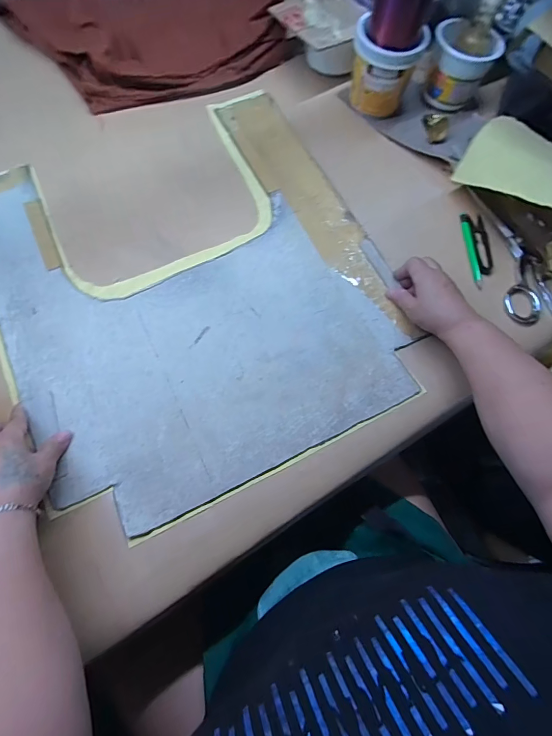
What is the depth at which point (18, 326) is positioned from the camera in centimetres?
43.9

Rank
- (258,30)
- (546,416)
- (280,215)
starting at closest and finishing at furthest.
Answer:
(546,416) < (280,215) < (258,30)

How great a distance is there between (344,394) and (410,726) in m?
0.28

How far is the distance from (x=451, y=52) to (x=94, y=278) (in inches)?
22.08

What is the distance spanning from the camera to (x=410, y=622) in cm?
20.1

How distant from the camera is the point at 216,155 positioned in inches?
21.74

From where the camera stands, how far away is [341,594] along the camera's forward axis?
0.902 feet

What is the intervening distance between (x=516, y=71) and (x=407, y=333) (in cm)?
37.9

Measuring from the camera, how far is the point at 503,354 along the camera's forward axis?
0.36 metres

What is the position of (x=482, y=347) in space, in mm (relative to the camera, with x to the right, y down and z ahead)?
(204, -21, 369)

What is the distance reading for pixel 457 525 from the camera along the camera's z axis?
609 millimetres

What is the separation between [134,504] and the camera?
37.2 centimetres

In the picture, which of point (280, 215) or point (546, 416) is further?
point (280, 215)

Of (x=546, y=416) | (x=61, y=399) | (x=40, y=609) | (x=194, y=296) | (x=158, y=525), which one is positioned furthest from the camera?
(x=194, y=296)

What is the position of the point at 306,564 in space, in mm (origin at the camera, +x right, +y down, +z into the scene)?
(34, 211, 396)

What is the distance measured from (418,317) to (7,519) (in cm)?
43.2

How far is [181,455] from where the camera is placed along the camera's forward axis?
0.39 m

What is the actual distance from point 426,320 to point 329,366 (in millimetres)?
118

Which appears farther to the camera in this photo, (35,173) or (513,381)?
(35,173)

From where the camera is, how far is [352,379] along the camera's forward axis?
1.396ft

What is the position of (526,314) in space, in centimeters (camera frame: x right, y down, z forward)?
(30.2, -6.5, 45.2)

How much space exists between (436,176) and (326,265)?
21.6 cm

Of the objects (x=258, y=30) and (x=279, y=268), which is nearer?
(x=279, y=268)
